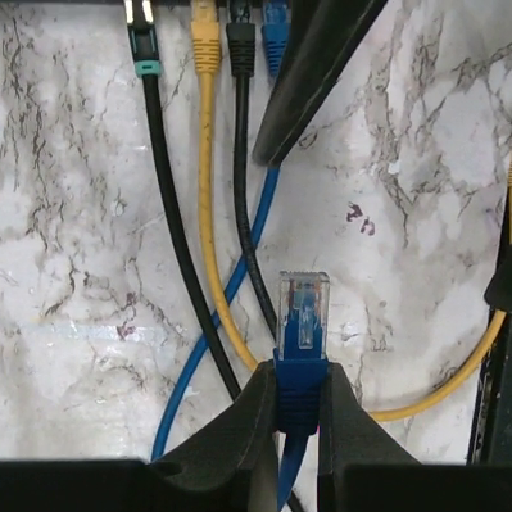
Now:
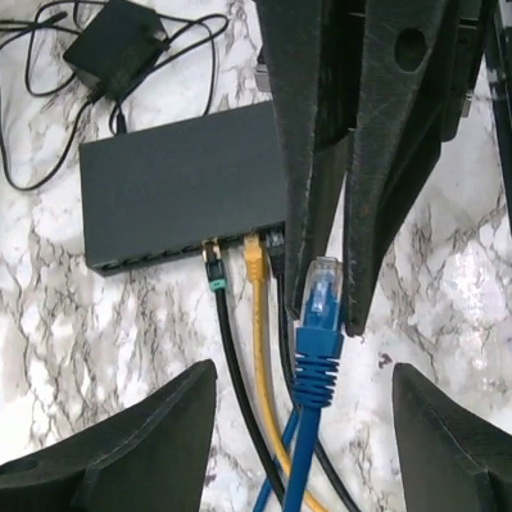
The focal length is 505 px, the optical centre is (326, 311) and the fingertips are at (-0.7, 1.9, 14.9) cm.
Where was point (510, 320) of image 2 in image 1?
[494, 187]
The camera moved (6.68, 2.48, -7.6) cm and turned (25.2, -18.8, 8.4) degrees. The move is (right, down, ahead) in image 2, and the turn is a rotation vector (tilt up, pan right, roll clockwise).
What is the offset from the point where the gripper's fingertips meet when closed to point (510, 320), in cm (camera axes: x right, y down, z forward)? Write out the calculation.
Match in image 1: (494, 187)
Lens distortion: small
With the camera's turn undone = (494, 187) rotated by (-25.2, 18.8, -8.4) degrees = (696, 371)
Parallax in x = 696 − 510 = 186 px
Pixels from centre = 696 − 326 = 370 px
Depth = (focal length × move right − pixels from centre × move ahead) / parallax = (505 × 6.68 − 370 × (-7.6)) / 186 = (3373.4 − (-2812)) / 186 = 6185.4 / 186 = 33.3 cm
Right of the camera = (x − centre x) × depth / focal length = (510 − 326) × 33.3 / 505 = 12.1 cm
Down from the camera = (y − centre y) × depth / focal length = (320 − 311) × 33.3 / 505 = 0.6 cm
From the fingertips = (right, down, depth) − fingertips = (12.1, 0.6, 33.3) − (-0.7, 1.9, 14.9) = (12.8, -1.3, 18.4) cm
Would closing now pinch that exact spot? no
